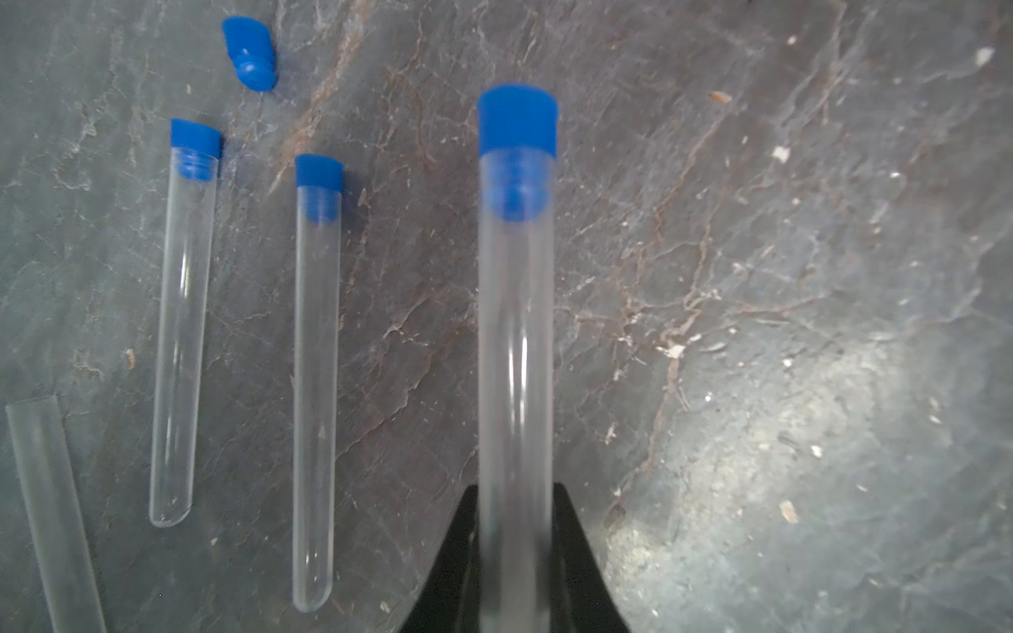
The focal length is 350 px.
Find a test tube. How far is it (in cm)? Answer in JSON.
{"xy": [195, 139], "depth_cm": 14.3}
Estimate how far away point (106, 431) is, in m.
0.170
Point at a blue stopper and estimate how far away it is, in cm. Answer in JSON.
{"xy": [248, 36], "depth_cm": 13.7}
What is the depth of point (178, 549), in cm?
15.9
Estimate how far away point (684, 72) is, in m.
0.112
